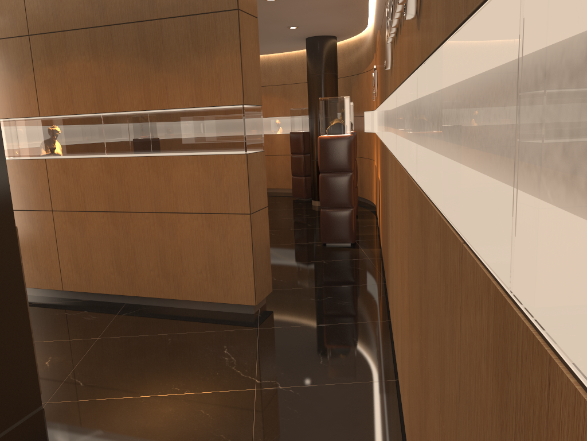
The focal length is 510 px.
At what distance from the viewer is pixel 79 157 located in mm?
4843

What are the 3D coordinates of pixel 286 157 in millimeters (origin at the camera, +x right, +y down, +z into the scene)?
(-161, -1550, 12442)

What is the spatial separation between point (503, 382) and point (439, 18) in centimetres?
87

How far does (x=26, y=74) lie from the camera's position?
4848 millimetres

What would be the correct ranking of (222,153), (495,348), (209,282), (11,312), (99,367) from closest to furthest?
(495,348)
(11,312)
(99,367)
(222,153)
(209,282)

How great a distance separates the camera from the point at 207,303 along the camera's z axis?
4761mm

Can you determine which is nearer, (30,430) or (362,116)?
(30,430)

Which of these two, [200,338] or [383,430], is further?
[200,338]

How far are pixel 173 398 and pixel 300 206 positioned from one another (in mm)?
7439

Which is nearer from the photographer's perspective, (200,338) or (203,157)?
(200,338)

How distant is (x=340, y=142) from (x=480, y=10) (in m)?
5.96

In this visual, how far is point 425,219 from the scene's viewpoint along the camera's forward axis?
1.58 m

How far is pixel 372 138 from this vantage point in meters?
9.60

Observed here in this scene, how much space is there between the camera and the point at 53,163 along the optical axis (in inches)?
195

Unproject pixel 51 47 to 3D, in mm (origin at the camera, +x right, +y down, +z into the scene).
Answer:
(-2233, -1597, 4698)

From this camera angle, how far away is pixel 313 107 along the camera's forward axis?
10.1 meters

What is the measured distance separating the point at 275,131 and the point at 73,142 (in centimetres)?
793

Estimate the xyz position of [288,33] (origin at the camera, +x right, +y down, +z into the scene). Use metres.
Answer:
(-0.10, -3.44, 9.37)

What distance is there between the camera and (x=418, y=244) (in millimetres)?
1805

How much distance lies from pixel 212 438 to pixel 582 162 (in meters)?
2.76

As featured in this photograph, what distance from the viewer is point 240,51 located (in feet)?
13.6

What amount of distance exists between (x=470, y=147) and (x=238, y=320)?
12.5 ft

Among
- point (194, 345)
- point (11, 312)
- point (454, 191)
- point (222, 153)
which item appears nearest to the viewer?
point (454, 191)
